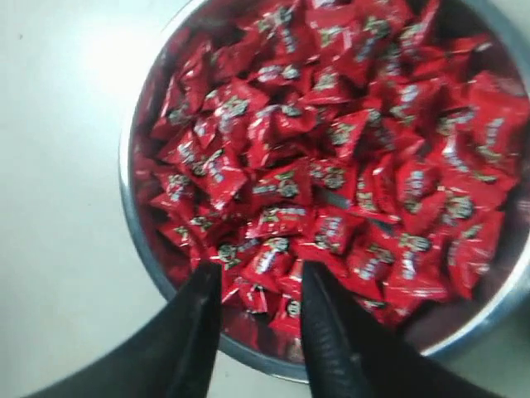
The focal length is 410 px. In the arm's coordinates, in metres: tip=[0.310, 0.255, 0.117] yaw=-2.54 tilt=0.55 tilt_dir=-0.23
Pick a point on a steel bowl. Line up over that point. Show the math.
Steel bowl: at (448, 327)
Going straight down, the gripper lands at: (334, 249)
Error right in the picture ≈ 0.055 m
Error up in the picture ≈ -0.032 m
Picture right, in the arm's axes = (cos(yaw), sin(yaw)) = (cos(-2.54), sin(-2.54)) = (-0.824, -0.566)
Picture up, in the arm's axes = (-sin(yaw), cos(yaw)) = (0.566, -0.824)
Move = error right · picture right + error up · picture up = 0.055 · (-0.824, -0.566) + (-0.032) · (0.566, -0.824) = (-0.063, -0.005) m
New position = tip + move = (0.310, 0.255) + (-0.063, -0.005) = (0.247, 0.250) m
Distance to move = √((-0.063)² + (-0.005)²) = 0.063 m
Lined up to begin with (within 0.02 m)? 0.063 ≥ 0.02, so no
